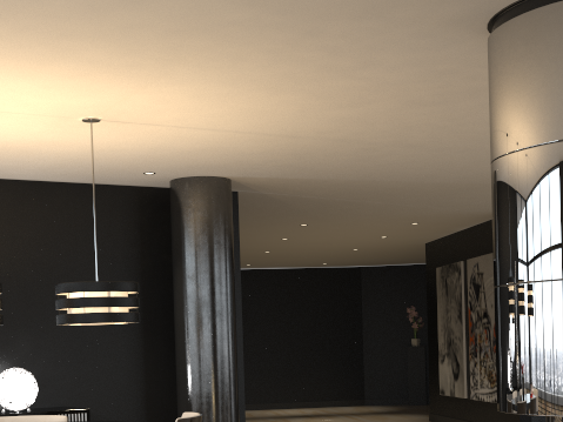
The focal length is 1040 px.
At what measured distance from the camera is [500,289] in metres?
4.86

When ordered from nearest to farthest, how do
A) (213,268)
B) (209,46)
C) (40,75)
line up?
(209,46), (40,75), (213,268)

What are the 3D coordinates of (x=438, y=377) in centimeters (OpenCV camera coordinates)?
(234, 247, 1527)

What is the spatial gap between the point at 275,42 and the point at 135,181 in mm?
4264

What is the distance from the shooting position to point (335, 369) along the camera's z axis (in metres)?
20.1

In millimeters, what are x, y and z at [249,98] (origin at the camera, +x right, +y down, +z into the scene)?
(-192, -668, 6432)

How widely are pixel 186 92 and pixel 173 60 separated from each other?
68 cm

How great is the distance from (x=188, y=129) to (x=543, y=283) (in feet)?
11.0

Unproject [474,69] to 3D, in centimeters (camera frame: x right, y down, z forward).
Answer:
(107, -77, 597)

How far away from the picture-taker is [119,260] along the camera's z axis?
9.39m

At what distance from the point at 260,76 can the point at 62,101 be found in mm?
1257

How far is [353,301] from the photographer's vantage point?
2033cm

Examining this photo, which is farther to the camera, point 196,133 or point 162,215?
point 162,215

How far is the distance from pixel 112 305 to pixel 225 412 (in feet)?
9.23

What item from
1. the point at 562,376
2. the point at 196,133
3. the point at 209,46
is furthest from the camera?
the point at 196,133

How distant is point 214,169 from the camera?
29.2 feet

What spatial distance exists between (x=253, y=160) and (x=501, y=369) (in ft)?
13.3

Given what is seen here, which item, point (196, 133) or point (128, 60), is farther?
point (196, 133)

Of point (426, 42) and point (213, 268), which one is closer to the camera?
point (426, 42)

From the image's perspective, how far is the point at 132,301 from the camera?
6.59 metres

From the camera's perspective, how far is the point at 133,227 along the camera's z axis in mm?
9506

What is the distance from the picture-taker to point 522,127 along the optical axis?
473 cm

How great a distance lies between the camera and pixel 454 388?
14.4 metres
